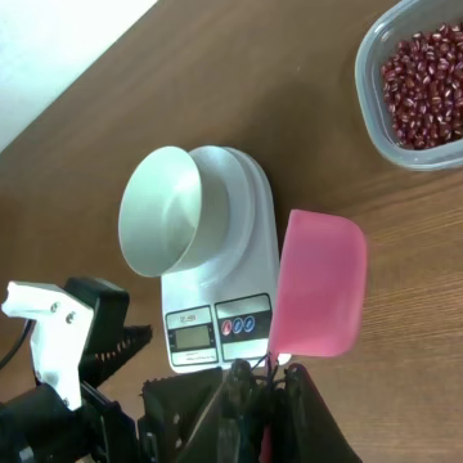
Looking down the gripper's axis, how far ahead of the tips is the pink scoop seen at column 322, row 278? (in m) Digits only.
0.018
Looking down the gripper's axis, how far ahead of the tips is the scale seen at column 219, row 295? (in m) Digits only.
0.266
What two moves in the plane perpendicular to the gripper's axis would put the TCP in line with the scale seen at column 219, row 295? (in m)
left: 0.057, down: 0.151
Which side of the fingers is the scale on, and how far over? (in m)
left: 0.057
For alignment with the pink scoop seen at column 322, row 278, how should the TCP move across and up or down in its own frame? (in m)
right: 0.011, up: 0.017
